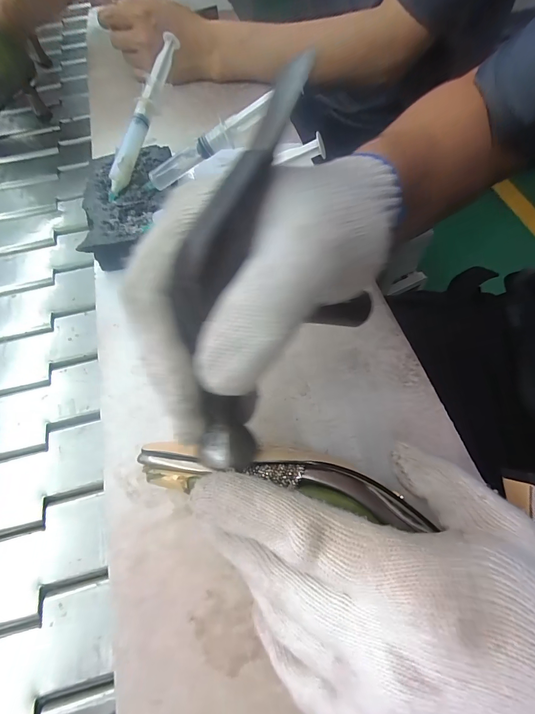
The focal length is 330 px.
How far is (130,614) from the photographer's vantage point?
19.6 cm

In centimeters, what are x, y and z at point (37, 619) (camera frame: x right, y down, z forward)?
(-16.6, 19.0, 24.0)

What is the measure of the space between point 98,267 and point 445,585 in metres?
0.335

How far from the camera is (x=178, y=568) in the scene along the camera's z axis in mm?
205

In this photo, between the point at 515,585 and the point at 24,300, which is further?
the point at 24,300

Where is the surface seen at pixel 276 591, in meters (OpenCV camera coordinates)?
(0.004, 0.096, 0.136)

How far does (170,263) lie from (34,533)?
269 mm

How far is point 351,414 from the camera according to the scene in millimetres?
249

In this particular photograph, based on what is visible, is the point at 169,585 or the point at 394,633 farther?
the point at 169,585

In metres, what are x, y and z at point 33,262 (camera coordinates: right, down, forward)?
(-0.279, -0.112, 0.396)

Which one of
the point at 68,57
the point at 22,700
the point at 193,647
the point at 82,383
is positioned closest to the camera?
the point at 193,647

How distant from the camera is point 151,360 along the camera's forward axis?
12.7 cm

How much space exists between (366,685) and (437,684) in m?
0.026

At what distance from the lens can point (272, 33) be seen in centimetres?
42.1

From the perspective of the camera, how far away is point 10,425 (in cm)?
30.5

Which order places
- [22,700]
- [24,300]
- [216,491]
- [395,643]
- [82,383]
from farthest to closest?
[24,300] → [82,383] → [22,700] → [216,491] → [395,643]

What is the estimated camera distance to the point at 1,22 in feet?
1.442

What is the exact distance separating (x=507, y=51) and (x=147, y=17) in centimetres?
39.8

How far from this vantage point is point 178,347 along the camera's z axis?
0.419 feet

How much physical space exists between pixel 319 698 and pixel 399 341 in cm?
22.4

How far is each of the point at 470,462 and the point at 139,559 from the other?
0.761 ft

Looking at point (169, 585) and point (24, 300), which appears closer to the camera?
point (169, 585)

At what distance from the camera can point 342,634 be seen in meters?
0.121
